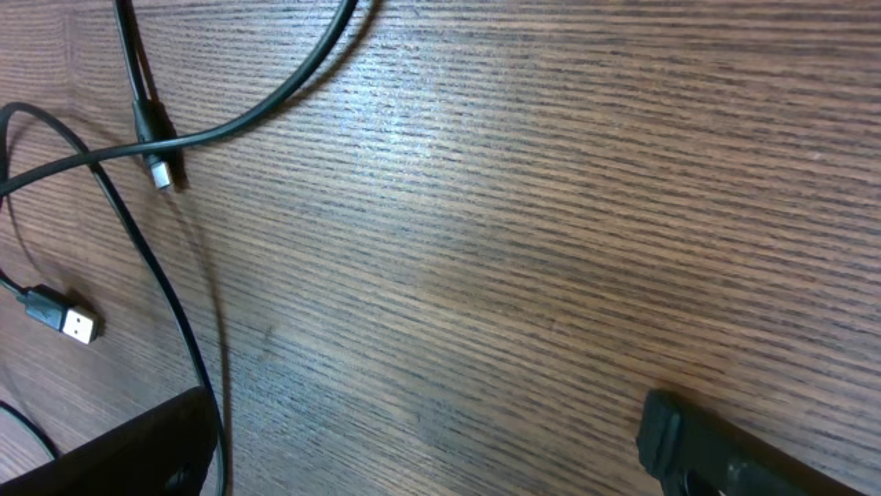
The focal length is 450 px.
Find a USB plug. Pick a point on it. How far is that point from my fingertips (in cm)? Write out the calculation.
Where the fingertips would meet: at (435, 410), depth ≈ 9.5 cm
USB plug: at (50, 307), depth ≈ 18.2 cm
Ahead = object depth - fingertip depth = 18.2 - 9.5 = 8.7 cm
Right of the fingertips ≈ -15.9 cm
Down from the fingertips ≈ -1.0 cm
Distance = √(ahead² + right² + down²) = √(8.7² + (-15.9)² + (-1.0)²) = 18.2 cm
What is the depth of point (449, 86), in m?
0.10
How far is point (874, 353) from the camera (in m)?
0.08
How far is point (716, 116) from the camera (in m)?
0.08
